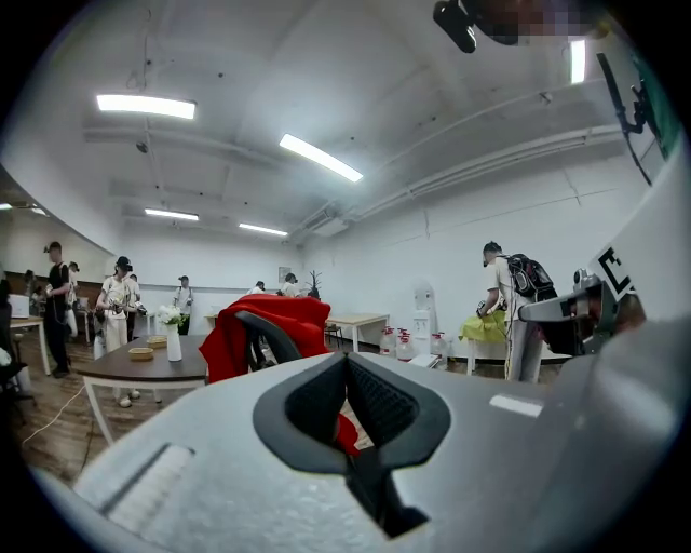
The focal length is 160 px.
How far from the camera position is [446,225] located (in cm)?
251.9

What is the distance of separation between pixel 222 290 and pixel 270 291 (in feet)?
4.876

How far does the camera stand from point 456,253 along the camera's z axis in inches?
93.92

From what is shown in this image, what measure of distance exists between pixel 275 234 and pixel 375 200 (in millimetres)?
3347

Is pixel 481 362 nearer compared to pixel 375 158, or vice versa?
pixel 481 362

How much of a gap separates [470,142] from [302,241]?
5624mm

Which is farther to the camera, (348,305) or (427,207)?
(348,305)

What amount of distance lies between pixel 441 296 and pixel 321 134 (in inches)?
133.96

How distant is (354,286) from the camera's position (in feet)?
13.296

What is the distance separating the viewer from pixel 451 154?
7.268ft

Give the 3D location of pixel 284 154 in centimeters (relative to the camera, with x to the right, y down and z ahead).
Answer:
(-112.9, -220.5, 254.1)

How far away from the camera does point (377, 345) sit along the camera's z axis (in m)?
3.371

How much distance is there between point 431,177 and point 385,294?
7.608 ft

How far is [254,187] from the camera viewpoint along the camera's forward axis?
3.113 meters

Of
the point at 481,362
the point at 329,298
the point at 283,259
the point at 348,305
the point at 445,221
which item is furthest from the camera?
the point at 283,259

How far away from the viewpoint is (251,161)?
232.6 centimetres

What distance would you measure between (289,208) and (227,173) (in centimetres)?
181.8

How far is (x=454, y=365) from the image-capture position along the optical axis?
201.9 cm

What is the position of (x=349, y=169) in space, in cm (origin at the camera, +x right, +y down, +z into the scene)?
(5.7, -146.5, 205.9)

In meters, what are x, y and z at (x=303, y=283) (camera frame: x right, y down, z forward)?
(-1.466, 0.365, 5.678)

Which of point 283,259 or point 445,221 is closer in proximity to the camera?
point 445,221

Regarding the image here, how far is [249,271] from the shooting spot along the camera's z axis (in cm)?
470.1

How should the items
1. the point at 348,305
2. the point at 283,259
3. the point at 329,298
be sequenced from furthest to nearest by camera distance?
the point at 283,259
the point at 329,298
the point at 348,305
